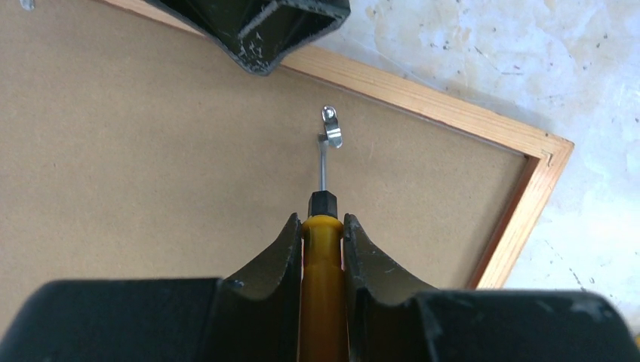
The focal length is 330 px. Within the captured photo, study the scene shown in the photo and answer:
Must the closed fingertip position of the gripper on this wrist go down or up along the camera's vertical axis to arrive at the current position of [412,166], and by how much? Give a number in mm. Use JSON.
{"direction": "up", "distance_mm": 28}

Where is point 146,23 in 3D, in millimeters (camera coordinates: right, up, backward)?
(-99, 88, -179)

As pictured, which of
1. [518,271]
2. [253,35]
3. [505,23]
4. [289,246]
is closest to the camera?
[289,246]

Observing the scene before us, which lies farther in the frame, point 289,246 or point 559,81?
point 559,81

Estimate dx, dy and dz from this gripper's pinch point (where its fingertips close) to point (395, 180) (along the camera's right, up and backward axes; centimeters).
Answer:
(4.1, 1.9, -3.9)

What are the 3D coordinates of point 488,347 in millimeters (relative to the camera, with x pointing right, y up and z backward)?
(16, -16, -31)

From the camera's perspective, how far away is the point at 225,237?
0.200 metres

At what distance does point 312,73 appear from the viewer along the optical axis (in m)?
0.175

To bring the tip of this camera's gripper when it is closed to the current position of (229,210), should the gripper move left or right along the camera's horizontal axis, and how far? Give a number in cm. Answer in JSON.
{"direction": "left", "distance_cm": 5.8}

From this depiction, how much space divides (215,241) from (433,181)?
0.446 ft

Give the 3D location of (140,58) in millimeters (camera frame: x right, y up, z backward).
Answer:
(-105, 69, -183)

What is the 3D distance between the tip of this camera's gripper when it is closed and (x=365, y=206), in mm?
49

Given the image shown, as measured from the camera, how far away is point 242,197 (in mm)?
195

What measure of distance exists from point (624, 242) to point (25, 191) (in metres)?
0.370

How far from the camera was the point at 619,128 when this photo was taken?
0.183 meters

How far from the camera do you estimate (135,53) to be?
7.17 inches

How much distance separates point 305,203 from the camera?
0.636 ft

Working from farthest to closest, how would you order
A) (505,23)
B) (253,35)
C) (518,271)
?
(518,271) → (505,23) → (253,35)

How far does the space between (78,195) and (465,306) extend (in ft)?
0.773

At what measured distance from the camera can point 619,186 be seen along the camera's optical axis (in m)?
0.190

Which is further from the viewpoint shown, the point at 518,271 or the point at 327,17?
the point at 518,271

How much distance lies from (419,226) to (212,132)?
0.133 meters

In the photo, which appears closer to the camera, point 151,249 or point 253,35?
point 253,35

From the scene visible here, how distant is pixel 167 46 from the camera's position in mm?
181

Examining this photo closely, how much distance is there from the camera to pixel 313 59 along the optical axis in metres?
0.173

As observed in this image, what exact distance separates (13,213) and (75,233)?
41 millimetres

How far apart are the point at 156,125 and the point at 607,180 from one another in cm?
26.6
